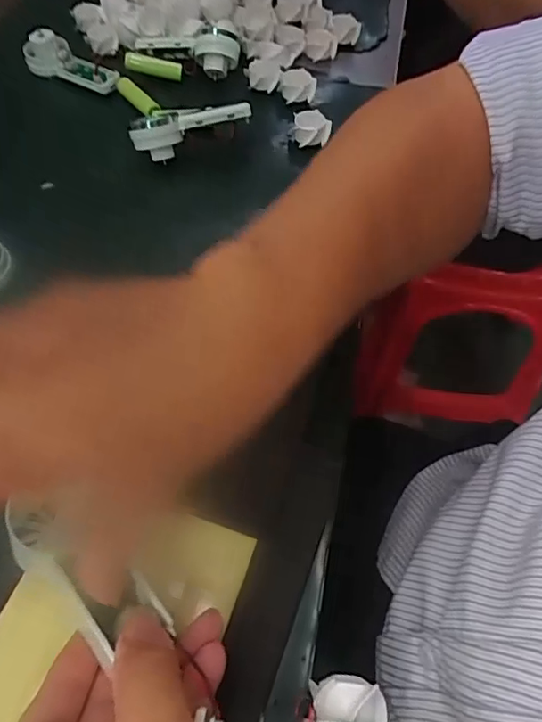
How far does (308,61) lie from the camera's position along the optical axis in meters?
0.497

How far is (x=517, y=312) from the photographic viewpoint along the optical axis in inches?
31.77

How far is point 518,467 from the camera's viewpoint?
298mm

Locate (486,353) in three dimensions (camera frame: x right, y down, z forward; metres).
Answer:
(0.466, -0.016, 1.157)

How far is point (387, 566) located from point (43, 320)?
1.107 feet

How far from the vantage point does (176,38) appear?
1.532 feet

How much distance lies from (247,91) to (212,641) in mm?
435

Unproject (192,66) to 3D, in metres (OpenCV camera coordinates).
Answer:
(-0.070, -0.260, 0.473)

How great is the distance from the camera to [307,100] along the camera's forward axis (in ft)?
1.496

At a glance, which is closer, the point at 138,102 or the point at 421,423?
the point at 138,102

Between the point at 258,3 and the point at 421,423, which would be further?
the point at 421,423

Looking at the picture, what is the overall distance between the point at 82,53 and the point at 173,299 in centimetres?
42.3

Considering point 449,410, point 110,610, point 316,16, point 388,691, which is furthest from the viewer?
point 449,410

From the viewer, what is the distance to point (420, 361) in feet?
3.887

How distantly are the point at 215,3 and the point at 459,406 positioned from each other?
2.538ft

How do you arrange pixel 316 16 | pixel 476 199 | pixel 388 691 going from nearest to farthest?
pixel 476 199 → pixel 388 691 → pixel 316 16

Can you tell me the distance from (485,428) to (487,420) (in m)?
0.025

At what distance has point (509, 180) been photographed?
267 mm

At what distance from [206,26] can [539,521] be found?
0.452 meters

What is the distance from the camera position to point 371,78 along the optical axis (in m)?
0.487

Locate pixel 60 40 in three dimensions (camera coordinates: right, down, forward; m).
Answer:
(-0.187, -0.285, 0.476)

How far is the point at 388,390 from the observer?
1.001 metres

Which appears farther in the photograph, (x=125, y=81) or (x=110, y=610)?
(x=125, y=81)
